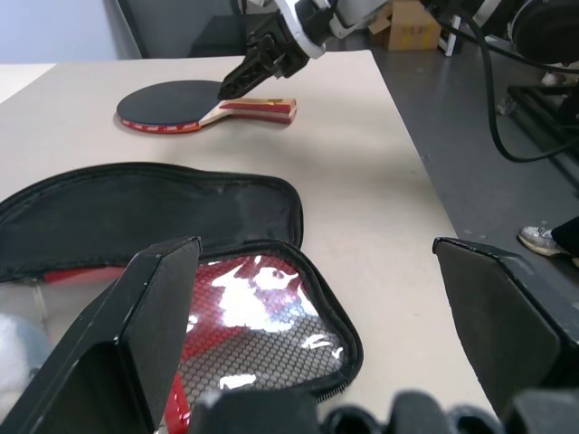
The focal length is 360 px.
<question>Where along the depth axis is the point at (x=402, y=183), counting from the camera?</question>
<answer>33.8 centimetres.</answer>
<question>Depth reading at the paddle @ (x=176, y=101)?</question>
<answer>48.7 centimetres.</answer>
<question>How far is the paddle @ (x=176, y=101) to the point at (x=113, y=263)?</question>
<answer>32.0 centimetres.</answer>
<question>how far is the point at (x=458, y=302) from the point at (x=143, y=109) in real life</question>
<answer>48.4 centimetres.</answer>
